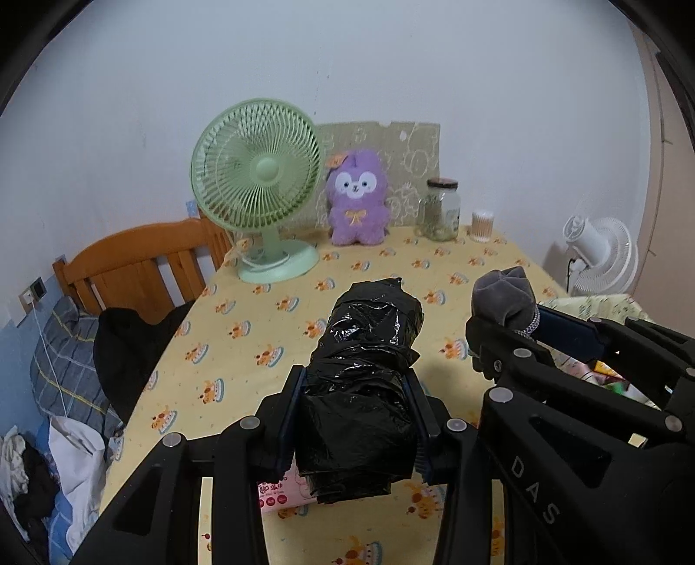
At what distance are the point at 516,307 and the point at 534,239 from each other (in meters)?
0.815

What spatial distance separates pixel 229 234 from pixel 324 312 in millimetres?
427

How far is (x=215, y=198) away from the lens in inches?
13.14

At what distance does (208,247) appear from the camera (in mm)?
649

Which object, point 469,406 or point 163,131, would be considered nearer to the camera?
point 469,406

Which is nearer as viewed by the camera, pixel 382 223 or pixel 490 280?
pixel 490 280

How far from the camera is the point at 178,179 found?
0.555 m

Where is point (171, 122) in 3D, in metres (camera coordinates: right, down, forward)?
(-0.468, -0.475, 0.461)

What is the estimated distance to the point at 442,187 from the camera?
0.518 m

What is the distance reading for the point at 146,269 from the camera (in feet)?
2.198

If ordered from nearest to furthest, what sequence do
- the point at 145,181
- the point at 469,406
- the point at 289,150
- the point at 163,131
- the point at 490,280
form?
the point at 490,280 → the point at 469,406 → the point at 289,150 → the point at 163,131 → the point at 145,181

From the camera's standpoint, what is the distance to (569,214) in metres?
0.644

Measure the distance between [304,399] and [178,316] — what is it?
0.850 m

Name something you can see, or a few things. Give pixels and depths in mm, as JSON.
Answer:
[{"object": "pink packet", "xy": [278, 491], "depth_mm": 179}, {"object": "wooden chair", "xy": [139, 261], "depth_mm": 649}]

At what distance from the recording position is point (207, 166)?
303mm

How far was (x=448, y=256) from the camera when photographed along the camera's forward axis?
1.708ft

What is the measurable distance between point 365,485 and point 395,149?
66.6cm

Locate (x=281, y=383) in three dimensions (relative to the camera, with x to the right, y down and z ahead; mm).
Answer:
(-79, 91, 290)
